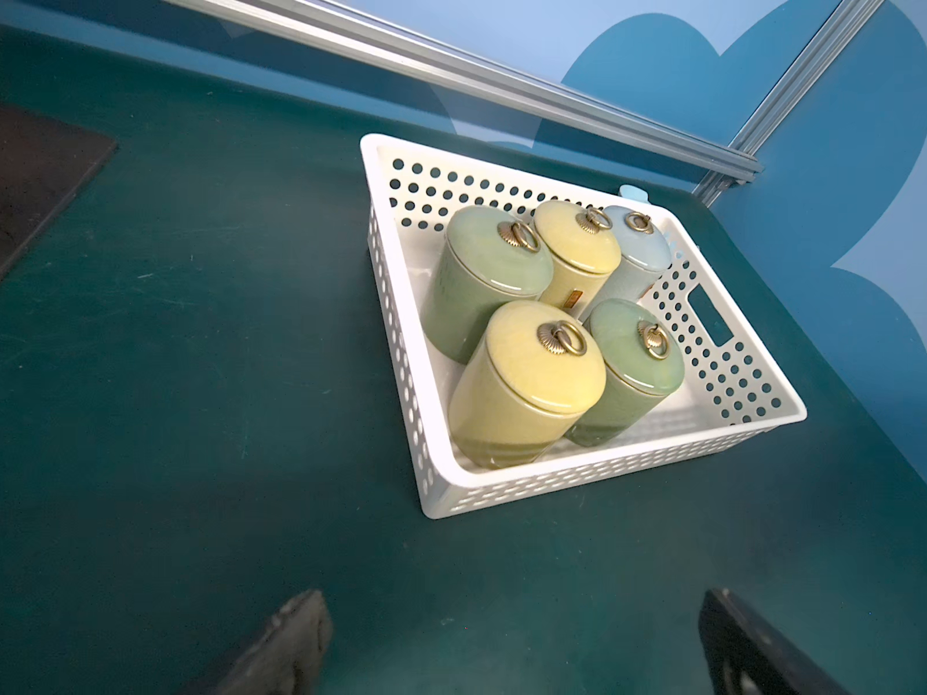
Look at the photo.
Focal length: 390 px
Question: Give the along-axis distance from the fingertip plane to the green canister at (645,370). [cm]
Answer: 16.3 cm

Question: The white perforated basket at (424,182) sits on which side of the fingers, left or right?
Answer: Left

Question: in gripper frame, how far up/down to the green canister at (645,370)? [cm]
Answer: Down by 2.2 cm

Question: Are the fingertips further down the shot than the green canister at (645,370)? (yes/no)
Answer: Yes

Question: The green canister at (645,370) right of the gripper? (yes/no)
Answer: Yes

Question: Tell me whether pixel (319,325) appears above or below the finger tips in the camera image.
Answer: Above

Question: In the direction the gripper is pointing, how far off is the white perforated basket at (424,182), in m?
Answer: 0.283 m

